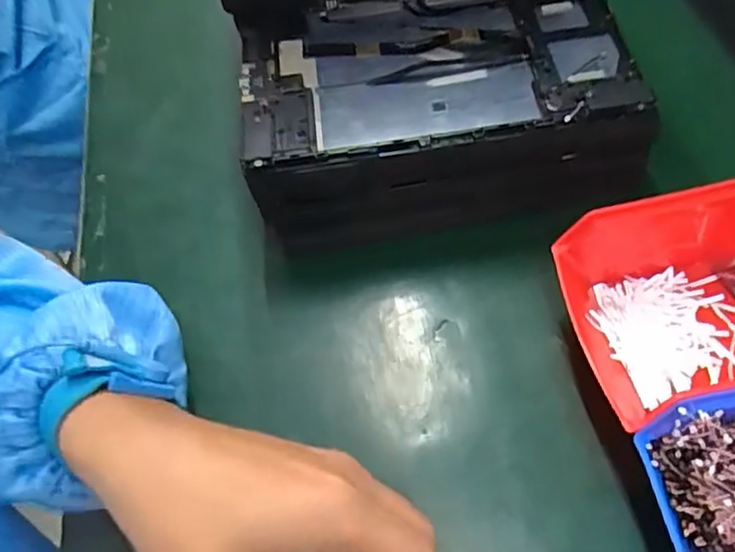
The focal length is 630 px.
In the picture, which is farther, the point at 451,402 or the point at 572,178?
the point at 572,178

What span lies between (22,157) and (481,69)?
2.469 feet

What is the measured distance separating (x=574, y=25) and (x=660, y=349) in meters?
0.222

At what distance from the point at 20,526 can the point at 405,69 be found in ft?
1.135

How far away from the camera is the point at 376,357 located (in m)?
0.370

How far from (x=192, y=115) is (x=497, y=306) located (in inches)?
11.64

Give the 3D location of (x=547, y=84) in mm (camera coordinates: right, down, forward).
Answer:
(109, -113, 384)

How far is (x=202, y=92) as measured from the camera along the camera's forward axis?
1.737 ft

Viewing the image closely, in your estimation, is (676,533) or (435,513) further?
(435,513)

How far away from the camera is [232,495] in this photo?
0.233 meters

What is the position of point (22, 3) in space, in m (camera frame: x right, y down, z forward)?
(-0.436, -0.343, 0.905)

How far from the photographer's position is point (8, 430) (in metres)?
0.271

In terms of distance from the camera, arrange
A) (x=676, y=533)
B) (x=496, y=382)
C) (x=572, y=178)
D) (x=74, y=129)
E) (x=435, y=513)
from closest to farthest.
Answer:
(x=676, y=533), (x=435, y=513), (x=496, y=382), (x=572, y=178), (x=74, y=129)

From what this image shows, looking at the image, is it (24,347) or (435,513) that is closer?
(24,347)

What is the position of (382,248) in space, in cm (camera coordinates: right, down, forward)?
(1.2, -1.7, 42.6)

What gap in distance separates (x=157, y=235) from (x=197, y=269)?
4.7cm

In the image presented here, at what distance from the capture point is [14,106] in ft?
2.943

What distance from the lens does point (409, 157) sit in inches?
14.76

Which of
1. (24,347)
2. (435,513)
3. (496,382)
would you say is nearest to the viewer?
(24,347)

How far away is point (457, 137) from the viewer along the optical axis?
0.370m

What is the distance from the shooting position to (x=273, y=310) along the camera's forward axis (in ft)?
1.350

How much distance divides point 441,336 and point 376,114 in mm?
139

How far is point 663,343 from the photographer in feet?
1.100
